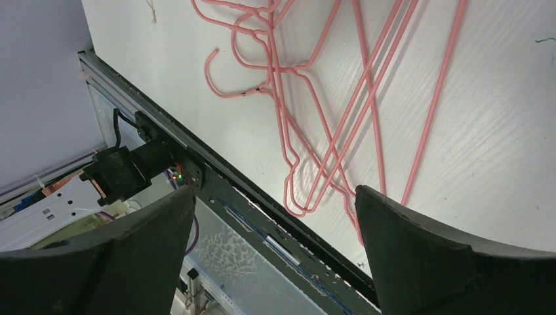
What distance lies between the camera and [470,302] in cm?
6.2

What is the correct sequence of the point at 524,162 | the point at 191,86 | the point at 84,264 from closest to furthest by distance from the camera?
the point at 84,264
the point at 524,162
the point at 191,86

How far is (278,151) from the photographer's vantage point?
1.193ft

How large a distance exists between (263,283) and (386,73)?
49.7 cm

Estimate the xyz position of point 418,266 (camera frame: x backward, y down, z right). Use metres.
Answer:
(-0.083, 0.032, 0.042)

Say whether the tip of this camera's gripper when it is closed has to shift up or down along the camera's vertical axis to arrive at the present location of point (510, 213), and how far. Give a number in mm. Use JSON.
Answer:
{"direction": "down", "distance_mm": 27}

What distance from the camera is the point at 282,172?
379 millimetres

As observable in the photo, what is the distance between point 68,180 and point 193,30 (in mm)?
295

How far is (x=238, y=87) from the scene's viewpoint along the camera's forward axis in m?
0.352

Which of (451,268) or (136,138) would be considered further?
(136,138)

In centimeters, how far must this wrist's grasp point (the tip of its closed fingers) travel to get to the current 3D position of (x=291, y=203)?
25.7

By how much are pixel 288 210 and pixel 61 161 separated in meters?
0.697

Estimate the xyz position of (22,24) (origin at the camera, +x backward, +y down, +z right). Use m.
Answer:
(-0.522, -0.248, -0.470)

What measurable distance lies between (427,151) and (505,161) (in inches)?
2.09

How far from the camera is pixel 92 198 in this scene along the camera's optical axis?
1.420ft

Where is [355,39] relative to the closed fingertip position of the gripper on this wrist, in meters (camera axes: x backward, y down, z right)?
(-0.085, -0.116, 0.067)

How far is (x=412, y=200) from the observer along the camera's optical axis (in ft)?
0.904

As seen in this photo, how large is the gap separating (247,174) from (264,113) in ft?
0.402

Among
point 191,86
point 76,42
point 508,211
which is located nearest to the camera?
point 508,211

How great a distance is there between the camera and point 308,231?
0.416 meters

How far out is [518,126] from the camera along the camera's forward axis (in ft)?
0.638

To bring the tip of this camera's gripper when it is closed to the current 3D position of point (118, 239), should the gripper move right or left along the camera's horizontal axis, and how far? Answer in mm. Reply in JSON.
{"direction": "left", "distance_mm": 43}

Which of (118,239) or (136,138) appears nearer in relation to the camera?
(118,239)

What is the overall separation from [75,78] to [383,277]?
2.548ft

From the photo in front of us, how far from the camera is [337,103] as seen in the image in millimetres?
275

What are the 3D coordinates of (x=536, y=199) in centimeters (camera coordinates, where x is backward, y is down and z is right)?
(-21.0, 3.1, 19.3)
